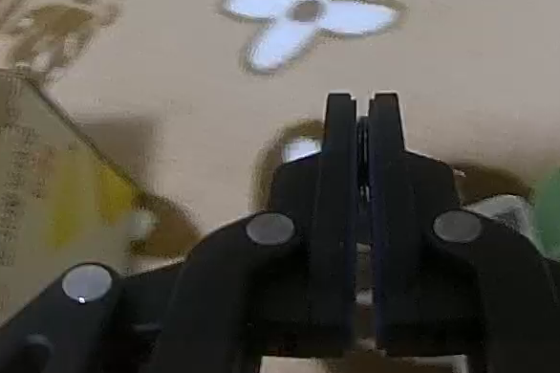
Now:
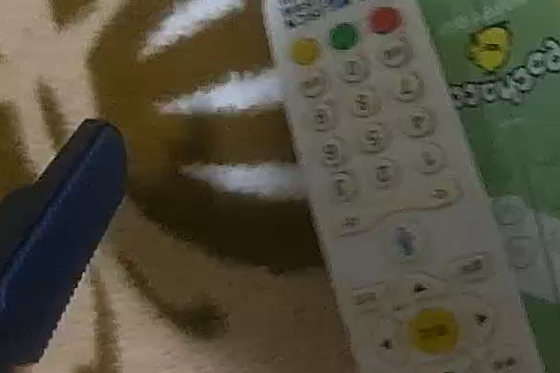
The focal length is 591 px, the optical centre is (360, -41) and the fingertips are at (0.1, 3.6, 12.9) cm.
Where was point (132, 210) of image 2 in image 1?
[320, 368]
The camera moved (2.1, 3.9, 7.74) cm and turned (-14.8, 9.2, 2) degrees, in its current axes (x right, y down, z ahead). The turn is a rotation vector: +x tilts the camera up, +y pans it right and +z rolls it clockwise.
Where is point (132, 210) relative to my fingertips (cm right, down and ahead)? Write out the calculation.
Same point in image 1: (320, 368)
Lens distortion: too large to triangulate
Depth ≈ 15.5 cm
Right of the camera ≈ -6.8 cm
Down from the camera ≈ 7.5 cm
From the fingertips = (right, down, depth) - fingertips = (-6.8, 7.5, 15.5) - (0.1, 3.6, 12.9) = (-6.9, 3.9, 2.6) cm
Would the fingertips close on that exact spot? no
